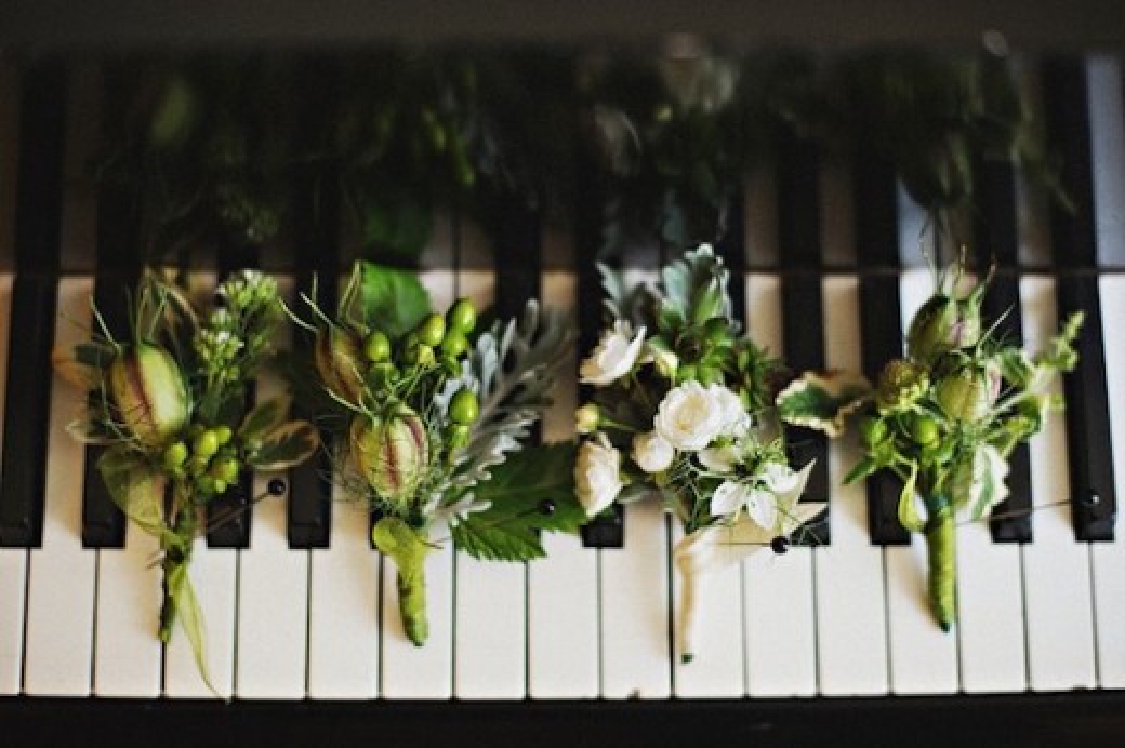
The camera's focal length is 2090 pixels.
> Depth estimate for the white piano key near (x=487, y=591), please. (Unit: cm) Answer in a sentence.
The range from the camera to the white piano key near (x=487, y=591) is 67.3 centimetres.
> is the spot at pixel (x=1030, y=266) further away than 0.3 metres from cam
yes
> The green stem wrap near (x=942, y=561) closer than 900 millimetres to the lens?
yes
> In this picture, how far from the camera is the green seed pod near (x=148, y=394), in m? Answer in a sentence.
From where the picture was taken, the green seed pod near (x=148, y=394) is about 0.649 metres away.
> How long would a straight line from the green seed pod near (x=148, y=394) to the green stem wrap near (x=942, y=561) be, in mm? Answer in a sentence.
In the real scene, the green seed pod near (x=148, y=394) and the green stem wrap near (x=942, y=561) are separated by 256 millimetres, point to point.
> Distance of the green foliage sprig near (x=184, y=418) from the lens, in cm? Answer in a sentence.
Along the camera's viewing axis, the green foliage sprig near (x=184, y=418) is 65.8 centimetres out.
